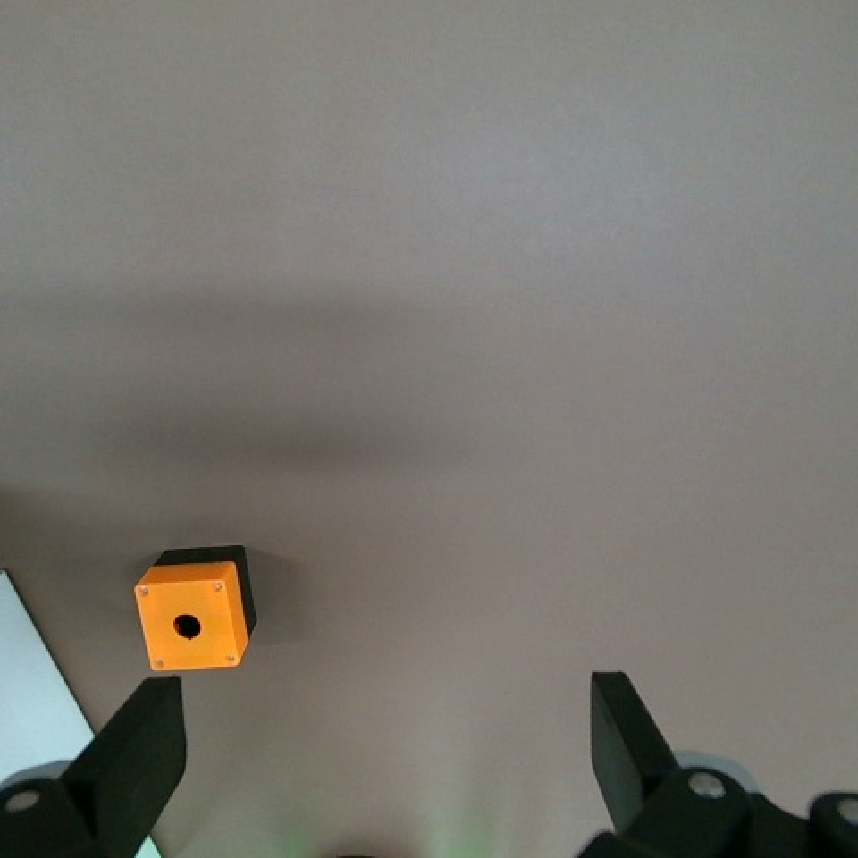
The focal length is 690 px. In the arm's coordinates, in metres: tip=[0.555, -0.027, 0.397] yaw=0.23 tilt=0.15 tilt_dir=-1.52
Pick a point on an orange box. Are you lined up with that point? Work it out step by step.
Orange box: pixel (192, 597)
Where the gripper would land: (427, 376)
Error right in the image ≈ -0.186 m
Error up in the image ≈ -0.165 m
Image right, in the arm's axes = (cos(yaw), sin(yaw)) = (cos(0.23), sin(0.23)) = (0.974, 0.228)
Image up, in the arm's axes = (-sin(yaw), cos(yaw)) = (-0.228, 0.974)
Move = error right × image right + error up × image up = -0.186 × (0.974, 0.228) + (-0.165) × (-0.228, 0.974) = (-0.144, -0.203) m
Goal = tip + move = (0.555, -0.027) + (-0.144, -0.203) = (0.411, -0.230) m
Length of the move = √((-0.144)² + (-0.203)²) = 0.249 m
Lined up (within 0.02 m)? 0.249 ≥ 0.02, so no
